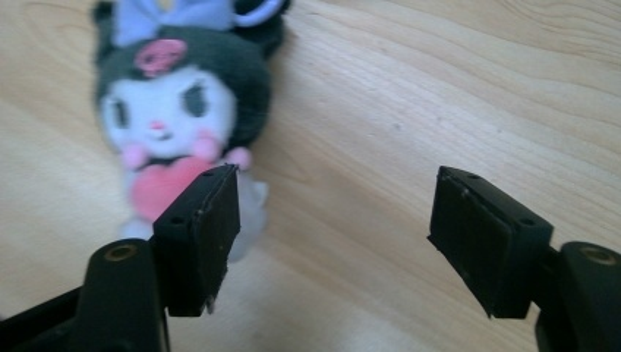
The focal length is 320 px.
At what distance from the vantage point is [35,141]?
162mm

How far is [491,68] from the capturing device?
0.171m

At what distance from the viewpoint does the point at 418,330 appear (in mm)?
162

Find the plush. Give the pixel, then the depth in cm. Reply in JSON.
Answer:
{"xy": [172, 110], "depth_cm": 11.6}

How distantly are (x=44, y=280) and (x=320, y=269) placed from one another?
0.138 m

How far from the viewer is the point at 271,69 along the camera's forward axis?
167 mm

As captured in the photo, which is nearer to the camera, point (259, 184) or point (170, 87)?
point (170, 87)

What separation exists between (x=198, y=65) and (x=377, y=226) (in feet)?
0.367

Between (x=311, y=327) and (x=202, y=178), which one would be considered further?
(x=311, y=327)

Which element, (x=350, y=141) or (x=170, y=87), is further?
(x=350, y=141)

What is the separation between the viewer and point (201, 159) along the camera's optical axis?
0.392ft

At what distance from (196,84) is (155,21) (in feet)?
0.116

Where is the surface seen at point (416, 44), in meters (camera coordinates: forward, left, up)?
(0.170, -0.057, 0.070)

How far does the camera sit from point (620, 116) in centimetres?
17.1

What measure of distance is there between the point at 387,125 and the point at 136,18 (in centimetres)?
12.3

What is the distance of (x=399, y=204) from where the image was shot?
0.543 ft

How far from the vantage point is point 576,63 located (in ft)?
0.565

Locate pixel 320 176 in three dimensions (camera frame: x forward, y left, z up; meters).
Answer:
(0.165, -0.005, -0.001)
